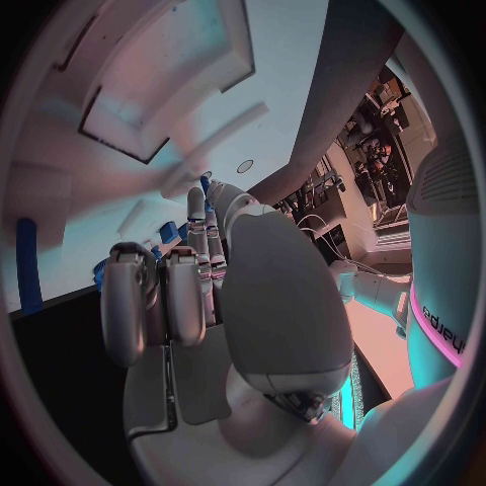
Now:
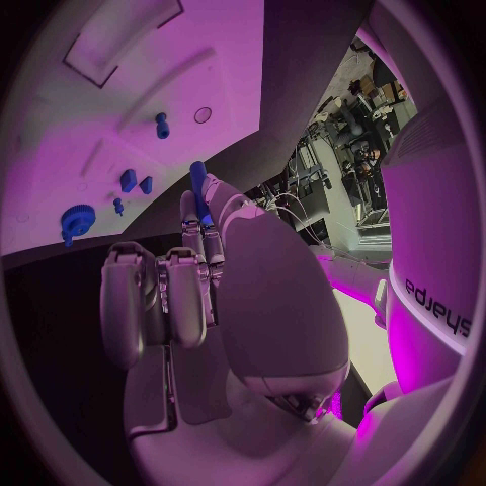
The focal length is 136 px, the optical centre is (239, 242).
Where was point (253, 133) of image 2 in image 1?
[283, 166]
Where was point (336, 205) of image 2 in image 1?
[351, 206]
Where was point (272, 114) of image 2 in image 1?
[302, 148]
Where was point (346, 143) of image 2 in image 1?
[357, 143]
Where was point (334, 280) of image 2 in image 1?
[358, 296]
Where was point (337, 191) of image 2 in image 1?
[351, 192]
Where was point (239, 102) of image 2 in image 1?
[277, 147]
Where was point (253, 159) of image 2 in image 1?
[278, 185]
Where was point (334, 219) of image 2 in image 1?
[350, 221]
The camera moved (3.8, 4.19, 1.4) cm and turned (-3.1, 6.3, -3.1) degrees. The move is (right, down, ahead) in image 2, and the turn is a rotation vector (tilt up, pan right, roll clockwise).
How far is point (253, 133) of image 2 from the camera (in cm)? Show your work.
Match in image 1: (283, 166)
Lens distortion: too large to triangulate
Estimated depth: about 23.5 cm
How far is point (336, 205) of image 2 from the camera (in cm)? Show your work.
Match in image 1: (351, 206)
Lens distortion: too large to triangulate
Estimated depth: about 250.4 cm
